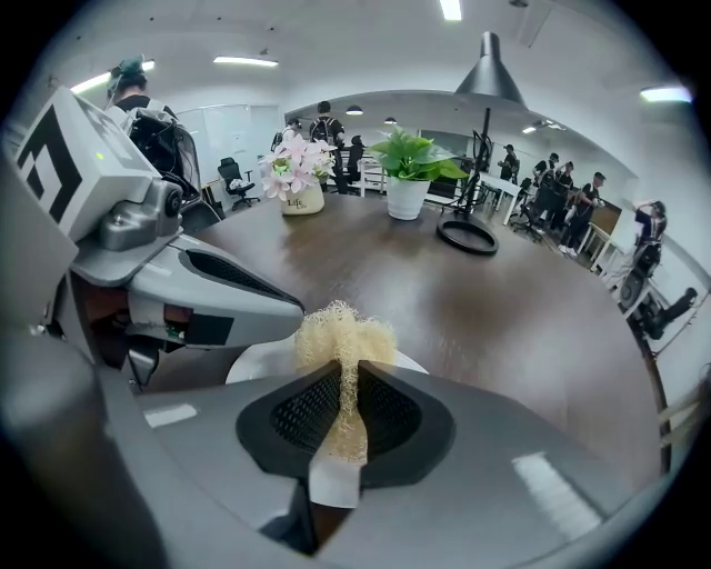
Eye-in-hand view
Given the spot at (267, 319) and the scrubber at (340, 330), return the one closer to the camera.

The spot at (267, 319)

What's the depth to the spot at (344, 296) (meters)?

About 0.201 meters

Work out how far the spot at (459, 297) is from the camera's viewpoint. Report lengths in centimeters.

About 19.8 centimeters

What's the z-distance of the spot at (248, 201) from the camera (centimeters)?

About 336.2 centimeters

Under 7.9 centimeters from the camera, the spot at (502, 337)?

No

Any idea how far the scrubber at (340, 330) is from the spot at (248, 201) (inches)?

About 177.9 inches

